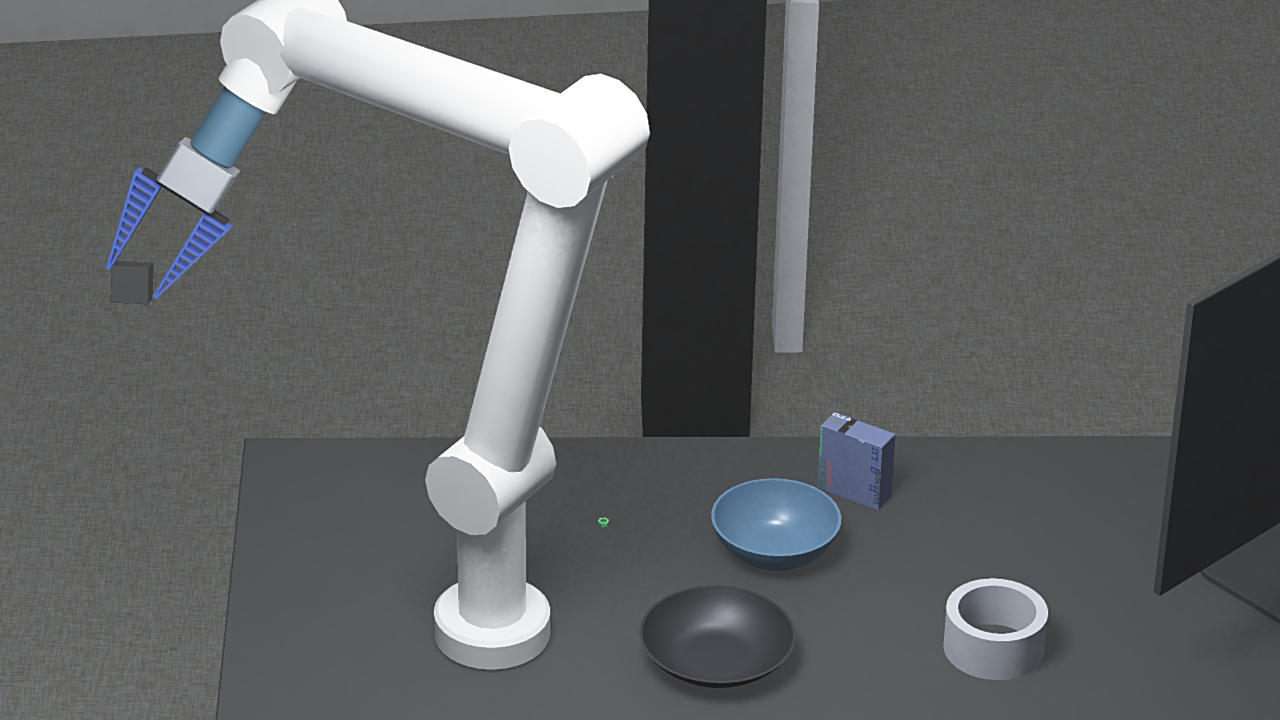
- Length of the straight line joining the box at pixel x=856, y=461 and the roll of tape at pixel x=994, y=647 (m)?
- 0.31 meters
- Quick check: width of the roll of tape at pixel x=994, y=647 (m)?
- 0.10 meters
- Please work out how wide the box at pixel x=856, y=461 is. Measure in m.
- 0.08 meters
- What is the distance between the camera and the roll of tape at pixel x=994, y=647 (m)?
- 3.65 meters
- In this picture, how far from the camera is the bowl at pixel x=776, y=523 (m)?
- 3.86 meters
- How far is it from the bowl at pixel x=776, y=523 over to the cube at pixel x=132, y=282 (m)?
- 0.69 meters
